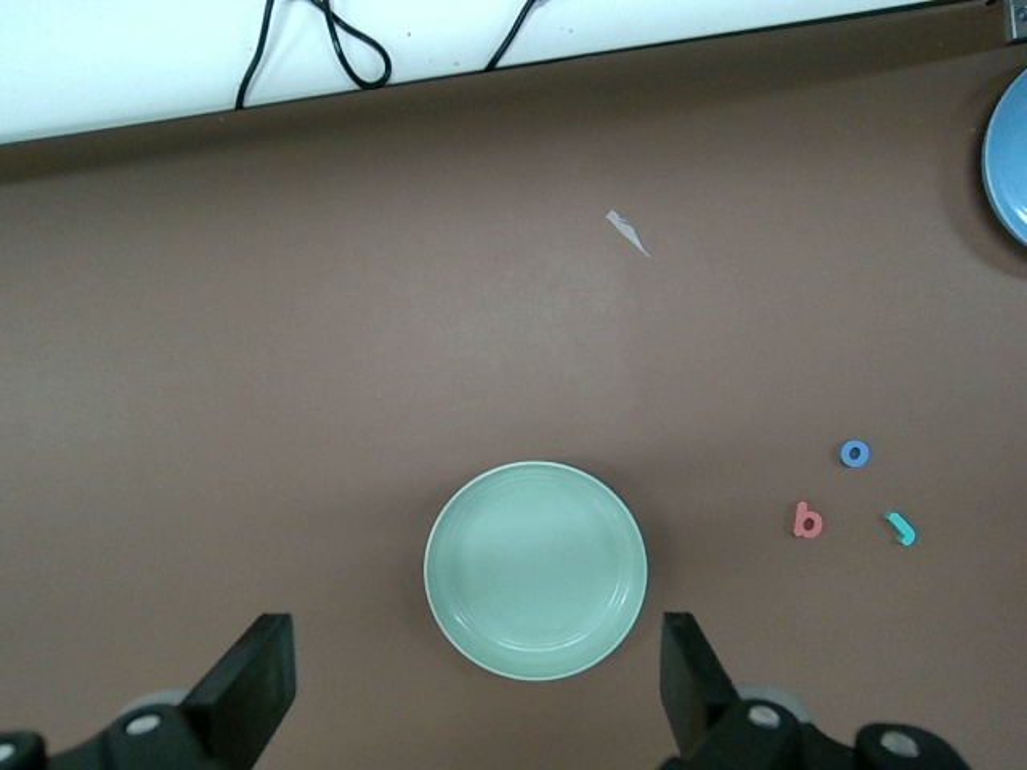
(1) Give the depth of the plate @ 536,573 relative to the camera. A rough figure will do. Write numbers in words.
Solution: Fifty-seven centimetres.
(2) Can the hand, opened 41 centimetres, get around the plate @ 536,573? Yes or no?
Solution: Yes.
